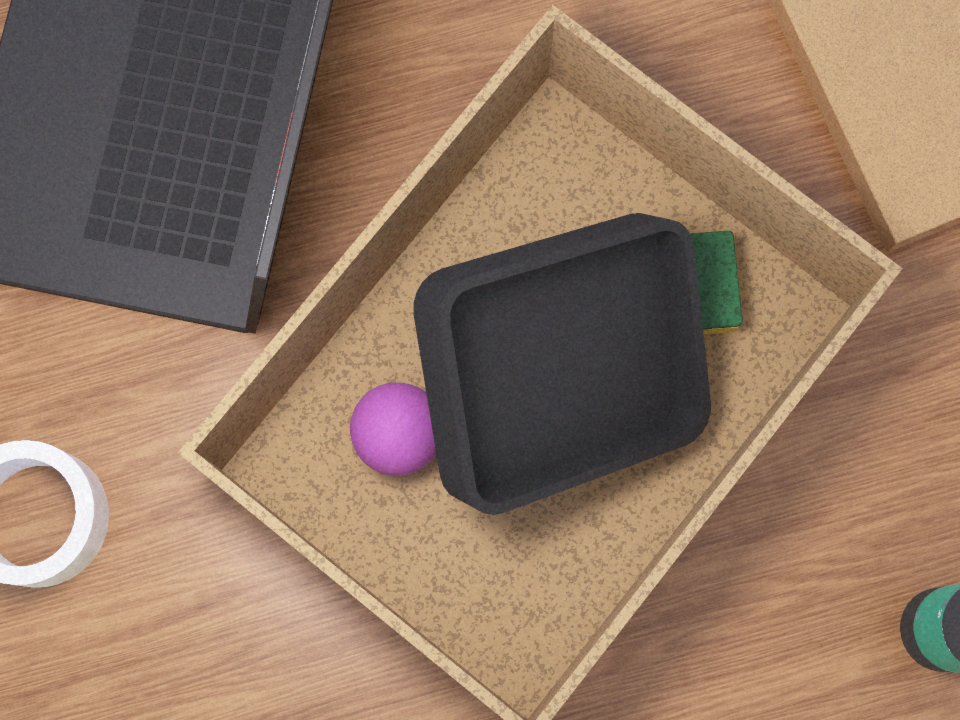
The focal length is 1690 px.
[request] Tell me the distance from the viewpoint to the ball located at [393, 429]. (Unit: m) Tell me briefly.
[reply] 1.17m, roughly.
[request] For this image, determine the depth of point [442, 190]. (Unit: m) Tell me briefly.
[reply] Maybe 1.24m.
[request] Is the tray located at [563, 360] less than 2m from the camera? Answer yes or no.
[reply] Yes
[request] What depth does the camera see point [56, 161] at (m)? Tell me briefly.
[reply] Around 1.27m.
